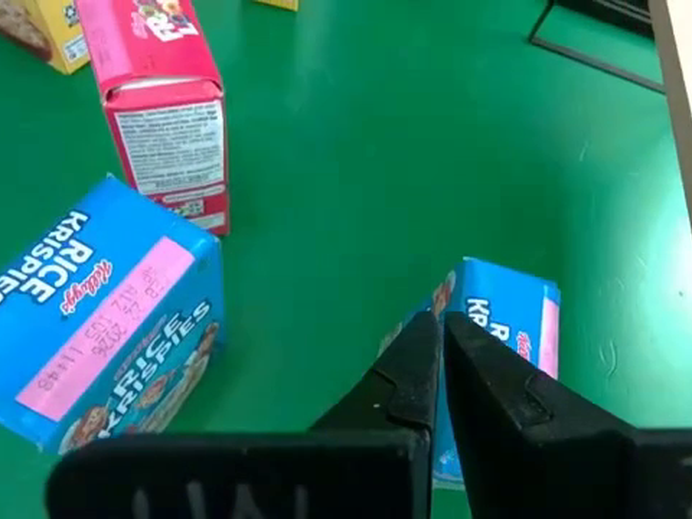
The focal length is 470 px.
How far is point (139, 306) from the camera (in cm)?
13.2
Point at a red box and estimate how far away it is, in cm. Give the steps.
Position in the image: (156, 72)
Endpoints: (110, 127), (222, 99)
Size in the image = sqrt((222 - 110)**2 + (127 - 99)**2) = 115 px
True size ~ 4.0 cm
Depth = focal length * true size / size in the image = 470 * 4.0 / 115 = 16.3 cm
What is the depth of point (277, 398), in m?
0.24
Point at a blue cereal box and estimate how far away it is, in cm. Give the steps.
Position in the image: (88, 332)
Endpoints: (20, 435), (162, 209)
Size in the image = sqrt((162 - 20)**2 + (435 - 209)**2) = 267 px
True size ~ 6.9 cm
Depth = focal length * true size / size in the image = 470 * 6.9 / 267 = 12.1 cm
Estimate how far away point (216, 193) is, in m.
0.23
